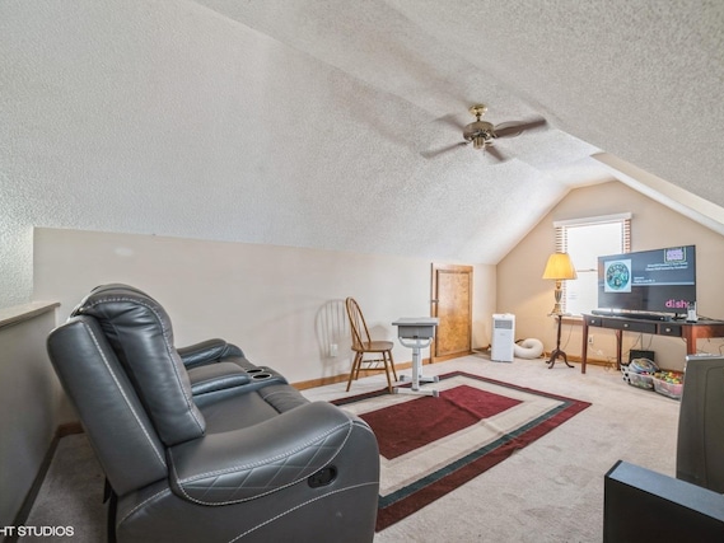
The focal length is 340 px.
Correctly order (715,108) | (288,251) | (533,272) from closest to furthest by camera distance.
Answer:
(715,108), (288,251), (533,272)

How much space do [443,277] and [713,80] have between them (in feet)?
14.9

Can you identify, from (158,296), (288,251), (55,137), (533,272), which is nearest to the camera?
(55,137)

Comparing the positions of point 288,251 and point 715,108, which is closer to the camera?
point 715,108

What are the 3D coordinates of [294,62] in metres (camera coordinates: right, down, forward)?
(-0.44, -1.39, 2.29)

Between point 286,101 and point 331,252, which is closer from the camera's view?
point 286,101

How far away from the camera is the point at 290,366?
3.69 meters

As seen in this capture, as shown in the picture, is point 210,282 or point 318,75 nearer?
point 318,75

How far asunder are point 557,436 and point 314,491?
86.7 inches

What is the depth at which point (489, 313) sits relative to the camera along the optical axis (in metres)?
5.87

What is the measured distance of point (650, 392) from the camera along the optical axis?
3.52 m

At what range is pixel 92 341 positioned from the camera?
992mm

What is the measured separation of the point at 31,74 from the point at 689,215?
6.00m

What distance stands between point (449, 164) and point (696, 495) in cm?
308

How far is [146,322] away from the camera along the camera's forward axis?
1.06 metres

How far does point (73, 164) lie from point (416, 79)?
2403 mm

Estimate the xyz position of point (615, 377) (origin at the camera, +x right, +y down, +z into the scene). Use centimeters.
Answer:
(317, 132, 413)

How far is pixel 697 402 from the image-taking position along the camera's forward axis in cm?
159

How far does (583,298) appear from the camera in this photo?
505cm

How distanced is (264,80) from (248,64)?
0.43 feet

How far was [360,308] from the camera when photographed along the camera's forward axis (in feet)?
13.9

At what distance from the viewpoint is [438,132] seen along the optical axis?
3115 millimetres

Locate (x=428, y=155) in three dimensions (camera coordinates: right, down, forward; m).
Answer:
(0.62, -1.08, 3.14)
